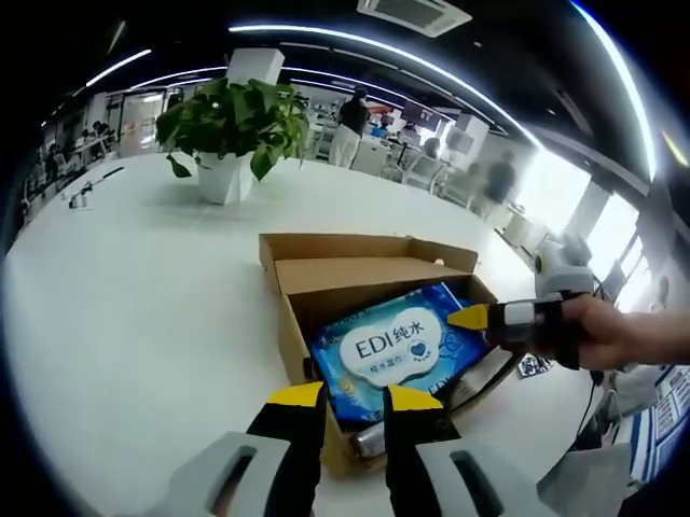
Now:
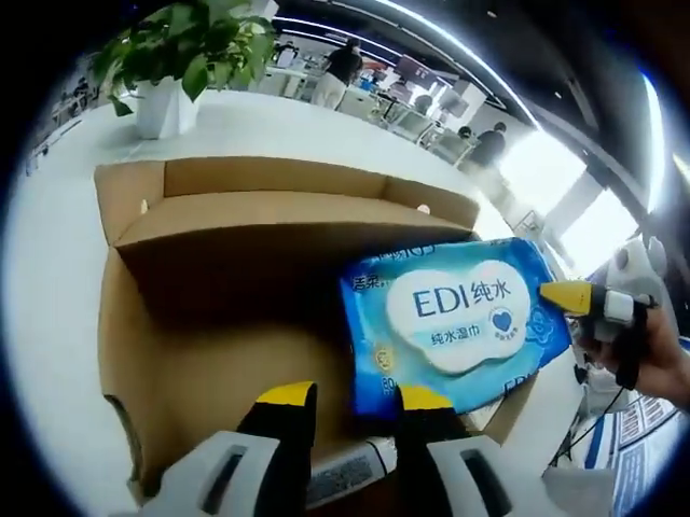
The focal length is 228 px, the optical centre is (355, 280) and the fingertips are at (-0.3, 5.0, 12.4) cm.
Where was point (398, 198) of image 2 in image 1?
[420, 255]
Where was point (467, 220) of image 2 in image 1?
[468, 265]
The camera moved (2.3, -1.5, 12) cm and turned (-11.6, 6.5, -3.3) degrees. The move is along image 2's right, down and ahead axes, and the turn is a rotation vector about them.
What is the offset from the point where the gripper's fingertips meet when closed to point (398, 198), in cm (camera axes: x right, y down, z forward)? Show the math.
Match in image 1: (420, 255)
Lens distortion: too large to triangulate
Estimated depth ≈ 30.1 cm
Right of the camera ≈ 6.0 cm
Down from the camera ≈ -11.5 cm
From the fingertips = (right, down, depth) - fingertips = (6.0, -11.5, 30.1) - (-0.3, 5.0, 12.4) = (6.3, -16.5, 17.7) cm
Between the fingers? no
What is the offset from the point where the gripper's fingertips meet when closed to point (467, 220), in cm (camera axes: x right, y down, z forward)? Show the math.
Match in image 1: (468, 265)
Lens distortion: too large to triangulate
Estimated depth ≈ 23.0 cm
Right of the camera ≈ 12.7 cm
Down from the camera ≈ -6.9 cm
From the fingertips = (right, down, depth) - fingertips = (12.7, -6.9, 23.0) - (-0.3, 5.0, 12.4) = (13.0, -11.9, 10.6) cm
Between the fingers? no
